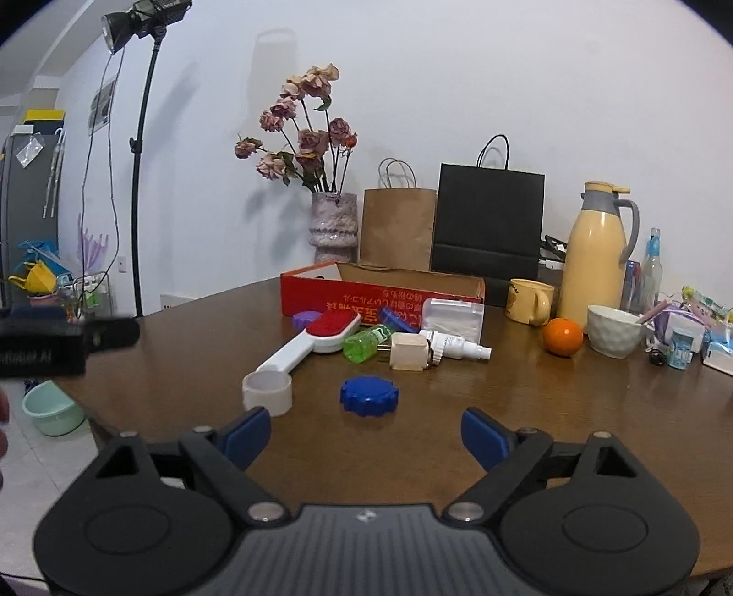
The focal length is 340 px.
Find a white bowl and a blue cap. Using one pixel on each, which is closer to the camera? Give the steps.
White bowl: pixel (614, 332), depth ≈ 44.1 cm
Blue cap: pixel (367, 396), depth ≈ 29.8 cm
Depths: 29.8 < 44.1
Closer to the camera: blue cap
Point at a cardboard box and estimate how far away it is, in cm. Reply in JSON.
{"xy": [362, 288], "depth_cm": 51.8}
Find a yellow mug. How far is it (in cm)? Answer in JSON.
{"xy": [527, 299], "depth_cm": 60.9}
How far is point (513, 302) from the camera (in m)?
0.64
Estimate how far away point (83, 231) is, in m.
1.54
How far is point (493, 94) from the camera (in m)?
0.70
